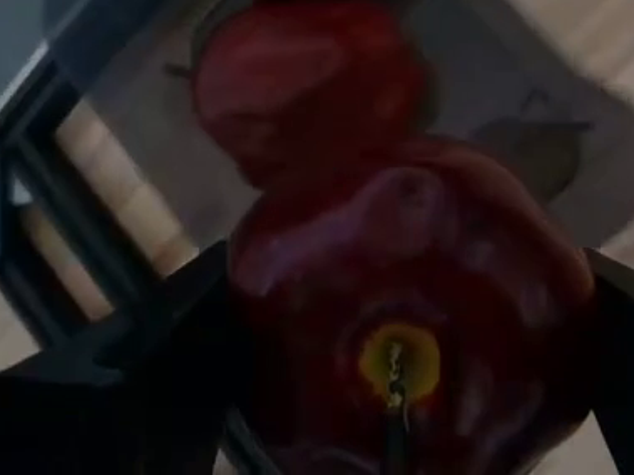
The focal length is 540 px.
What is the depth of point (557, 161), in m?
0.229
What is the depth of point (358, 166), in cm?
7.9
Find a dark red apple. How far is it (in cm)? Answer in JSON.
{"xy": [402, 256], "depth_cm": 7.4}
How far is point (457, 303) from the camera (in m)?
0.073
